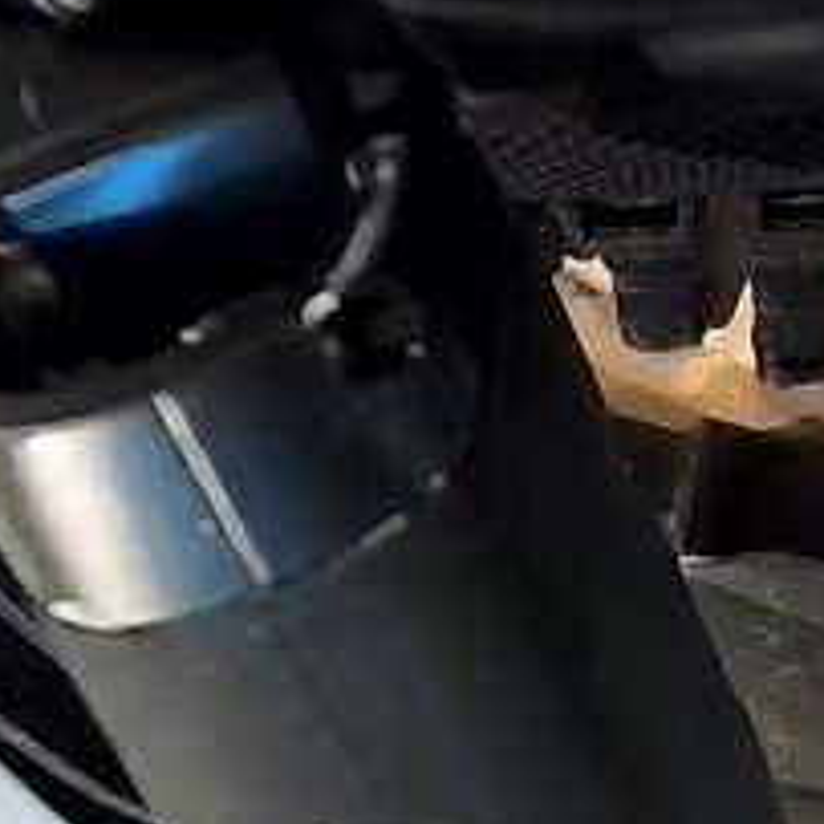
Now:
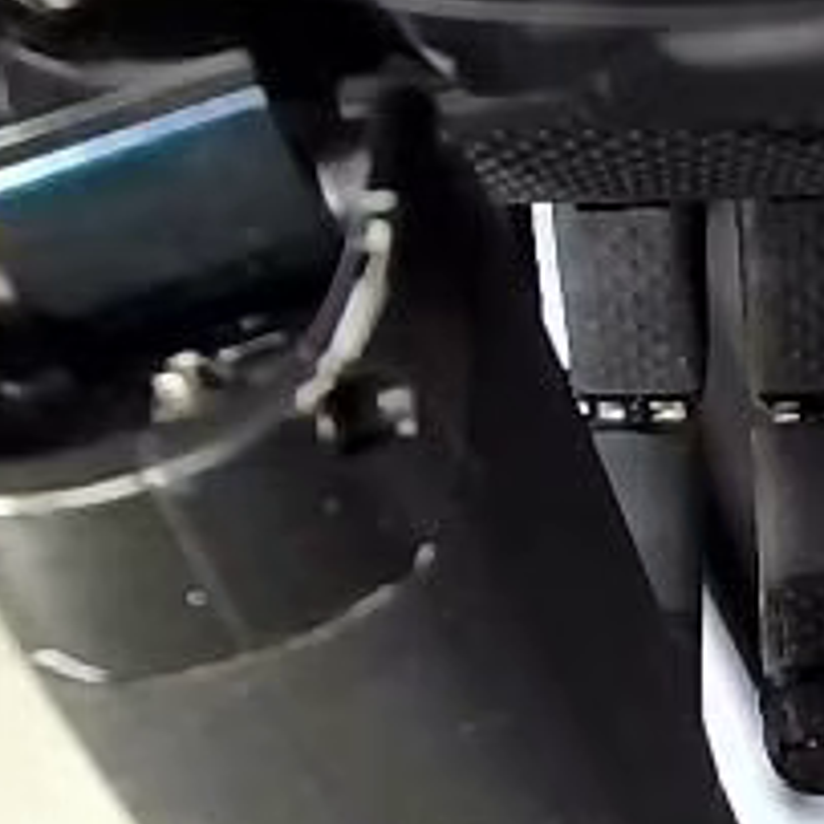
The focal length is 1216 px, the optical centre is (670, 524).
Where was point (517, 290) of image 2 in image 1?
on the gripper
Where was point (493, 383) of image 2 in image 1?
on the gripper
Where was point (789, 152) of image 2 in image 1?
on the gripper
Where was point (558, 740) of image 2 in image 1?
on the gripper
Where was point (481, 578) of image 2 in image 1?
on the gripper
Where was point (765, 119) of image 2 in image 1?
on the gripper
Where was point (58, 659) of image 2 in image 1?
on the gripper
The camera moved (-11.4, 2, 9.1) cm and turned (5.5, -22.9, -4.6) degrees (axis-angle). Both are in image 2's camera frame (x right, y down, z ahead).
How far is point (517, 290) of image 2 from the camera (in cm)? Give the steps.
Same point in image 1: it moves with the camera, so can't triangulate
Depth ≈ 6.4 cm
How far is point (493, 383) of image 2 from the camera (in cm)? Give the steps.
Same point in image 1: it moves with the camera, so can't triangulate
Depth ≈ 6.0 cm
